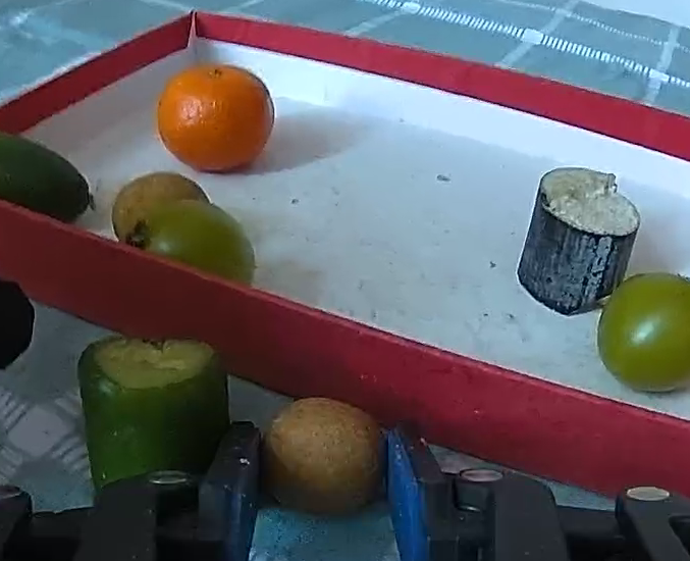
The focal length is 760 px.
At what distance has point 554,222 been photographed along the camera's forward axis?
22.5 centimetres

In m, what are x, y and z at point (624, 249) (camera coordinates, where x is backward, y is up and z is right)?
(-0.225, 0.009, 0.086)

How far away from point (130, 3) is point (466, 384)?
1.335 ft

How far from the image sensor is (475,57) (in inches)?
17.50

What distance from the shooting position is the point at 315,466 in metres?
0.146

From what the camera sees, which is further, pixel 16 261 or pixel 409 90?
pixel 409 90

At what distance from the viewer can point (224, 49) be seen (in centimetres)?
35.1

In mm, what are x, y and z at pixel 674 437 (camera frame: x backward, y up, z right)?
(-153, -34, 72)

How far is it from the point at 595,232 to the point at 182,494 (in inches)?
6.39

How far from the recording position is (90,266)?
19.1cm

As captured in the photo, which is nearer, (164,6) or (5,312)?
(5,312)

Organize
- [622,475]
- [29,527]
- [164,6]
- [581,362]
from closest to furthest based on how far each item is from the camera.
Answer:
1. [29,527]
2. [622,475]
3. [581,362]
4. [164,6]

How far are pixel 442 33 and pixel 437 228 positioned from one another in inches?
10.11

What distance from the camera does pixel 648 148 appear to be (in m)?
0.307

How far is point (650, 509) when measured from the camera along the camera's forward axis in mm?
86

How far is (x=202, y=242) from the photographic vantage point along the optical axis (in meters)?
0.193

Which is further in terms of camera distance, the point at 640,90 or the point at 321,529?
the point at 640,90

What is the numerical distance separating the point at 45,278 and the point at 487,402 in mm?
124

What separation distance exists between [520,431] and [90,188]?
0.157m

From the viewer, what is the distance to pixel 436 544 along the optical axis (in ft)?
0.306

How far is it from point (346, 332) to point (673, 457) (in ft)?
0.260

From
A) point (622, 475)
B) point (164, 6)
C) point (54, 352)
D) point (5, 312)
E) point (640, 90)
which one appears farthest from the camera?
point (164, 6)

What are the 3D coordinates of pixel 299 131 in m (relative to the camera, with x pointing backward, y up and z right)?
(-0.317, 0.063, -0.019)
